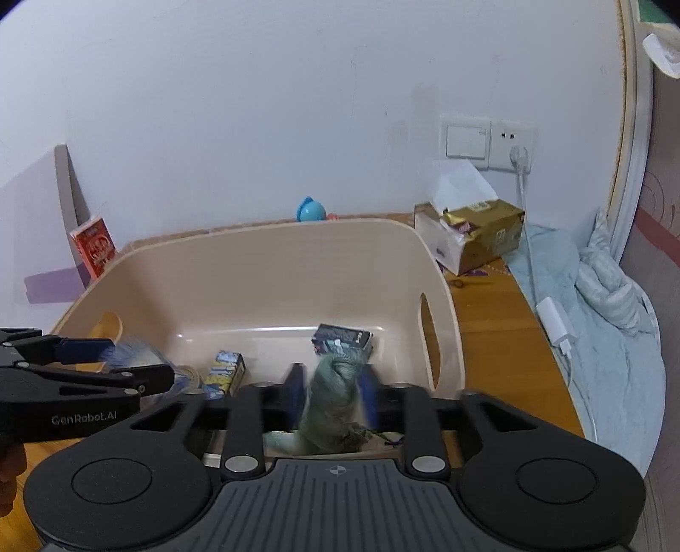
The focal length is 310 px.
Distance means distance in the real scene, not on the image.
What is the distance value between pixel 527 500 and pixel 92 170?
31.86 inches

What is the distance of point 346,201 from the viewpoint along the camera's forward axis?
0.538 metres

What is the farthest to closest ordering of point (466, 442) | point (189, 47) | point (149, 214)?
point (149, 214) > point (189, 47) > point (466, 442)

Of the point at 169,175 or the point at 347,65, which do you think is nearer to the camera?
the point at 347,65

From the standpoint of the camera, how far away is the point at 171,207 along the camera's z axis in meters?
0.566

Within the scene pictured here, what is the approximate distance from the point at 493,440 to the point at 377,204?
514 mm

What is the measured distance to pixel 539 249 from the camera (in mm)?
463

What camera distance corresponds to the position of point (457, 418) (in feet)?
0.274

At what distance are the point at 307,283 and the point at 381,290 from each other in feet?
0.228

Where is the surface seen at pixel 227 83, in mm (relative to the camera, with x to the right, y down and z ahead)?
(-181, -355, 413)

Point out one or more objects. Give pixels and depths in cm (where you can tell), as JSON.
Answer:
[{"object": "green scrunchie", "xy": [336, 399]}, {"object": "charger", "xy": [557, 325], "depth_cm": 33.5}, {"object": "blue toy", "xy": [313, 210], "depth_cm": 44.4}, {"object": "gold tissue box", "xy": [472, 236], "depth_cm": 35.0}]

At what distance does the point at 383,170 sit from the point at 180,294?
1.218 ft

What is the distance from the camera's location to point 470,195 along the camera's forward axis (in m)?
0.395

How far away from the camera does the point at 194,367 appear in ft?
0.995

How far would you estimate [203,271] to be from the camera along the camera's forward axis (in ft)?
0.971

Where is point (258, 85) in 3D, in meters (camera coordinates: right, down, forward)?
(-0.126, -0.343, 0.417)

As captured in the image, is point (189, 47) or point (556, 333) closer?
point (556, 333)

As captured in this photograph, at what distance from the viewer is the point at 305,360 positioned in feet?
0.974
